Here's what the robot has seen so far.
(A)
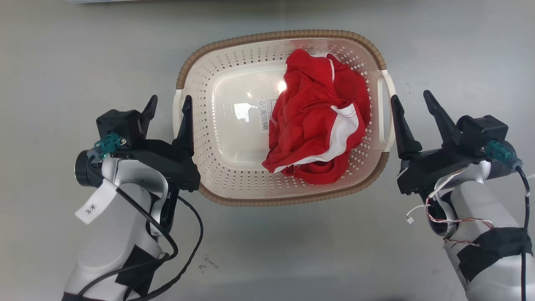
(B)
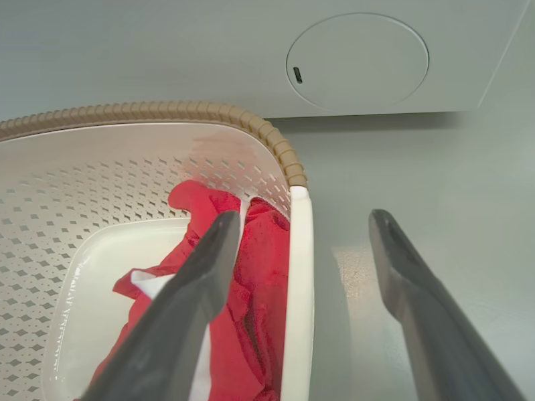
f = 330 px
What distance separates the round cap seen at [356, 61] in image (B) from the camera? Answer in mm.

Estimated at 249 millimetres.

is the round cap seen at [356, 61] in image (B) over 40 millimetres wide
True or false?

True

